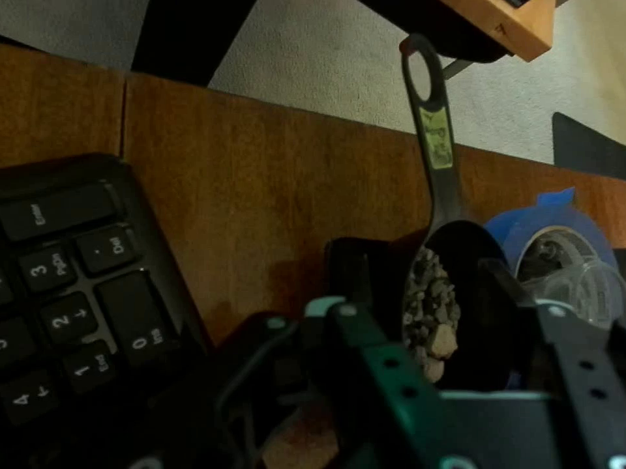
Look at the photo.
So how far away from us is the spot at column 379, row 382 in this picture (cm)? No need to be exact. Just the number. 9
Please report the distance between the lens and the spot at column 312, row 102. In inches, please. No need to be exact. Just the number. 46
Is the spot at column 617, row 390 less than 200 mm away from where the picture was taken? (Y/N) Y
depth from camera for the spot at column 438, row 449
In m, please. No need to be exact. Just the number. 0.07
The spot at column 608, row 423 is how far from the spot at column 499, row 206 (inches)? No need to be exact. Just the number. 10
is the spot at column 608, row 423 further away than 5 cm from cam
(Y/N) Y
